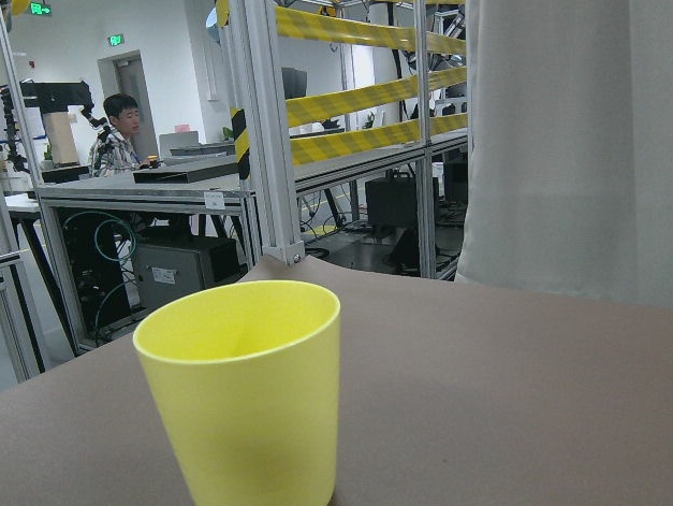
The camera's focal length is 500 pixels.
Of the spot at pixel column 470, row 215 and the spot at pixel column 99, row 491, the camera is farther from the spot at pixel column 470, row 215.
Along the camera's viewing axis, the spot at pixel column 575, row 380 is 11.3 inches out.
The spot at pixel column 142, row 256 and the spot at pixel column 575, row 380 sit about 84.2 inches from each other.
The spot at pixel column 653, row 158 is at a depth of 30.2 inches.
Along the camera's viewing axis, the spot at pixel column 142, row 256 is 86.0 inches out.
The depth of the spot at pixel column 45, row 208 minus the depth of the spot at pixel column 468, row 323 comes out to 66.0 inches.
The direct distance between the spot at pixel column 99, row 491 and the spot at pixel column 468, row 323 works out to 10.3 inches.
A straight line from the spot at pixel column 45, row 208 to the spot at pixel column 653, row 158 would be 83.5 inches long.
